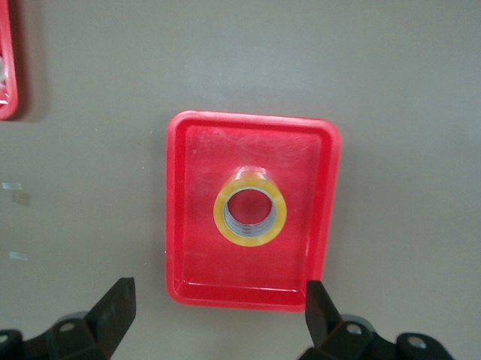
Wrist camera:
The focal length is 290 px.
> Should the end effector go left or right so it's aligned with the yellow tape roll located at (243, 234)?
right
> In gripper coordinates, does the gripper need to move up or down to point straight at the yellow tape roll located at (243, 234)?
down
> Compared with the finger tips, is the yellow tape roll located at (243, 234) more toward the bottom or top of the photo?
top
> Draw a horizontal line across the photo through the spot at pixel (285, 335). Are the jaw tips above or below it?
above
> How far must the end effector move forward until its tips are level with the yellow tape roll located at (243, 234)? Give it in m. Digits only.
0.293
